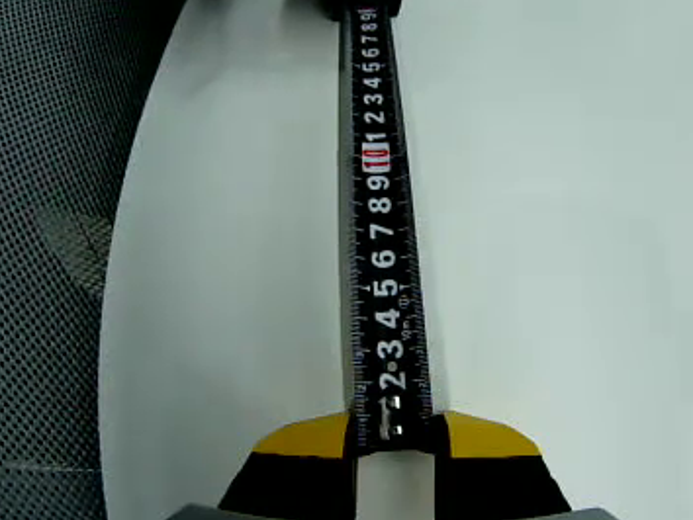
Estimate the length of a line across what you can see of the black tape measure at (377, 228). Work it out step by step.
Real size ~ 2.2 cm
Opposite edges: (343, 231), (414, 226)
Apparent size = sqrt((414 - 343)**2 + (231 - 226)**2) = 71 px
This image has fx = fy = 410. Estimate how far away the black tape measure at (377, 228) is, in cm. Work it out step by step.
Distance = focal length * real size / apparent size = 410 * 2.2 / 71 = 12.7 cm
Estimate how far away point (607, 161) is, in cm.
16.5
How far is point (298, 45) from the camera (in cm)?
19.7
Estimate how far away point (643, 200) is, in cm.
15.7
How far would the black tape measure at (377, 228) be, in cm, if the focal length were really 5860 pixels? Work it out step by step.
Distance = focal length * real size / apparent size = 5860 * 2.2 / 71 = 181.6 cm
